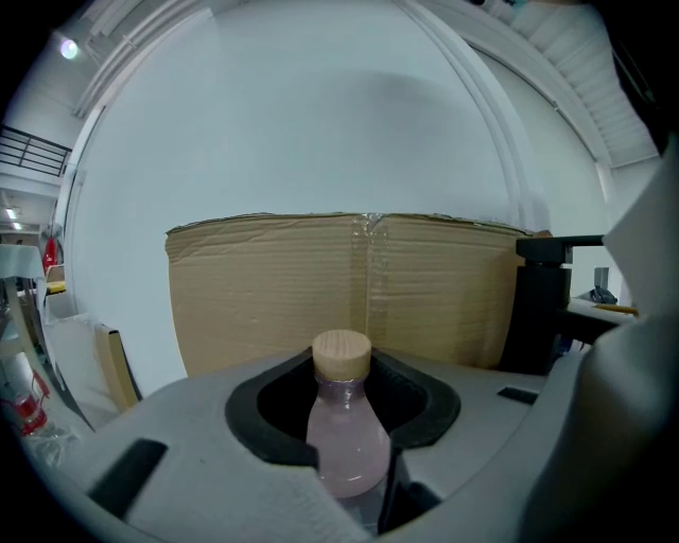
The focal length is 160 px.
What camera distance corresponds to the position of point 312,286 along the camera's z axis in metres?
0.172

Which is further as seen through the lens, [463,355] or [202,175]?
[202,175]

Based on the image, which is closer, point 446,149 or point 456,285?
point 456,285

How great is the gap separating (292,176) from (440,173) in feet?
0.702

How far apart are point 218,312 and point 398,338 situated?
0.229 meters

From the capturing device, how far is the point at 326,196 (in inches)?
7.58

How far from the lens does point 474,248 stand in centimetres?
16.3

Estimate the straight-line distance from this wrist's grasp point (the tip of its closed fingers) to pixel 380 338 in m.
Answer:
0.072

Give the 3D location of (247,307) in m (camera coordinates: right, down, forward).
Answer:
(-0.112, 0.046, 0.176)

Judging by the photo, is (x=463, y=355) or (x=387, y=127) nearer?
(x=463, y=355)

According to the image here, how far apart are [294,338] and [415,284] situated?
0.491ft

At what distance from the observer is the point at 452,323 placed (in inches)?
6.45

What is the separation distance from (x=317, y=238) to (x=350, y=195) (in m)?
0.074

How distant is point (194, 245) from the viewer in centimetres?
17.8

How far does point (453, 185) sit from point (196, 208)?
394mm

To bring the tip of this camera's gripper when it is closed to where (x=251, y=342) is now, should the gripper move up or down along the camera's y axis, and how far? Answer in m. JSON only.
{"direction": "down", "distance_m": 0.038}

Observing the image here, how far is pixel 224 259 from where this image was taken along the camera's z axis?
0.579ft

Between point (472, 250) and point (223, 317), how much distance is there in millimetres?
328

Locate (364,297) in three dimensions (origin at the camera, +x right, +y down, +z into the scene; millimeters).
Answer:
(26, 30, 169)

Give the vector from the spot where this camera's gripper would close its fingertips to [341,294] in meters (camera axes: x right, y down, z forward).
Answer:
(-0.007, -0.027, 0.060)

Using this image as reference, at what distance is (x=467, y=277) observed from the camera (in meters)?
0.163

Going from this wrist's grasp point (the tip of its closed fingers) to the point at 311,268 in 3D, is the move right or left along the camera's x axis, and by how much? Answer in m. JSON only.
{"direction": "left", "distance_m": 0.039}

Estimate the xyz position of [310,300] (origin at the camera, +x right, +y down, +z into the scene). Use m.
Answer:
(-0.033, 0.034, 0.172)

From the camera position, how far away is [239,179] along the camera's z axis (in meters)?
0.191

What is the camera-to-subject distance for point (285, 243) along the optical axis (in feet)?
0.568
